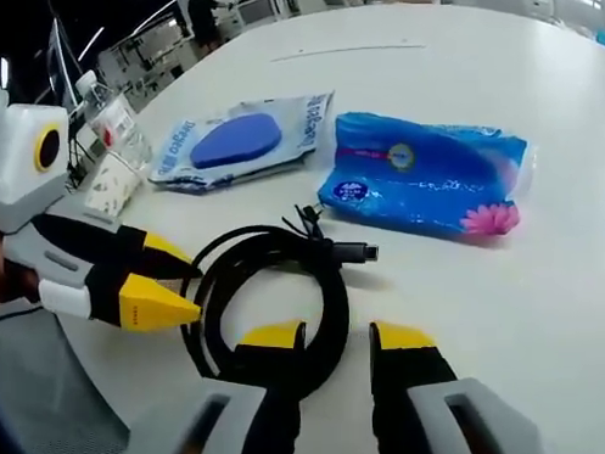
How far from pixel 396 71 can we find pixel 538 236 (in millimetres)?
266

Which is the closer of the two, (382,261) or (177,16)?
(382,261)

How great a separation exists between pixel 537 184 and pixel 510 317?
4.22 inches

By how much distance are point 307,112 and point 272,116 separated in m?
0.050

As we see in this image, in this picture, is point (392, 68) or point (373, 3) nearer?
point (392, 68)

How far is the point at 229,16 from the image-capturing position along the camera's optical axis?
2498mm

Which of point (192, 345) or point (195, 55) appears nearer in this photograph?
point (192, 345)

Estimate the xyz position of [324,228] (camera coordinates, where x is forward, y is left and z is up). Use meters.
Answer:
(0.169, -0.014, -0.001)

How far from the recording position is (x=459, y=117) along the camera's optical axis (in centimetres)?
19.0

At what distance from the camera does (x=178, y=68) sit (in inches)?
143.15

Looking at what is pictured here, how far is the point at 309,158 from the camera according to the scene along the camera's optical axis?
0.688 feet

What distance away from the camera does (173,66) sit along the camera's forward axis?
3.599 m

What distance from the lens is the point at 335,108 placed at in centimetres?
25.0

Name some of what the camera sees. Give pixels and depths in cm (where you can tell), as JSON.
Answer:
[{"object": "blue tissue pack", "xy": [426, 177], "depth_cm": 15.4}, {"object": "coiled black cable", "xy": [268, 292]}]

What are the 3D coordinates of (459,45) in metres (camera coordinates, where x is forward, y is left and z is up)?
(0.289, -0.254, 0.304)

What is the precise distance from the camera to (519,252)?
0.113 metres

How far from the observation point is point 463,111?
0.193 m

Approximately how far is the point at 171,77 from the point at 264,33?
4.289 m
